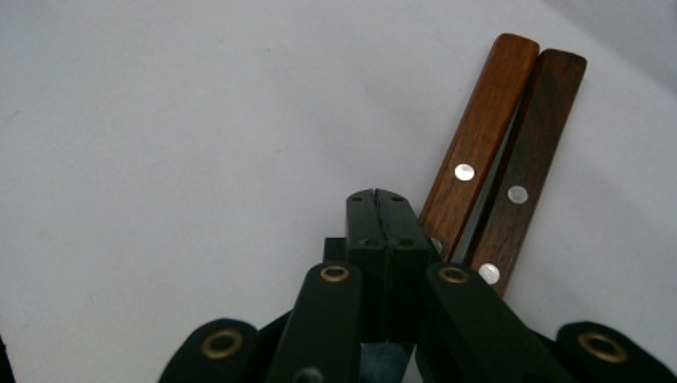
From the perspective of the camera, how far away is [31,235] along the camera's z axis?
12.3cm

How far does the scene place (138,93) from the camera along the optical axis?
0.467ft

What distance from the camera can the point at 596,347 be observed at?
53mm

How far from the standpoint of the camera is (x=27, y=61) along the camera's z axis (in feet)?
0.50

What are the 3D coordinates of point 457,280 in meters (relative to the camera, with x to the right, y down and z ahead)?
(0.023, 0.017, 0.066)

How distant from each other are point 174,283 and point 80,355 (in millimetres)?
35

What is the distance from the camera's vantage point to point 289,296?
0.11 meters

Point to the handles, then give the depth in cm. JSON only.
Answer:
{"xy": [483, 130], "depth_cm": 11.4}

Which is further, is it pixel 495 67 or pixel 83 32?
pixel 83 32

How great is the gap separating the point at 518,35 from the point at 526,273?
0.09 metres

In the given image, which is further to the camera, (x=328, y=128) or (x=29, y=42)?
(x=29, y=42)

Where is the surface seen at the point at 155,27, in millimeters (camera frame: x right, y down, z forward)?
(-82, -74, 155)

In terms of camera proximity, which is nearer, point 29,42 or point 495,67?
point 495,67

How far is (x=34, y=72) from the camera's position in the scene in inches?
5.94

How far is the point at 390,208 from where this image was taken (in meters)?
0.09

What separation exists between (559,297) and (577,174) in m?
0.04

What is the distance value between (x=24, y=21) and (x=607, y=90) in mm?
252

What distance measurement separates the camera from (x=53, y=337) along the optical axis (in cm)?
11.0
